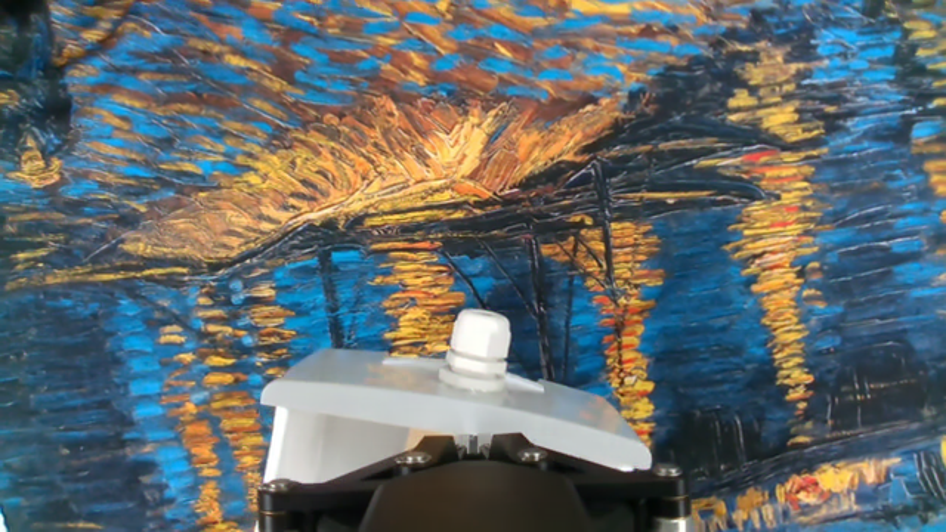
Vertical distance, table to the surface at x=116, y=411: 0 millimetres
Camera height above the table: 463 millimetres
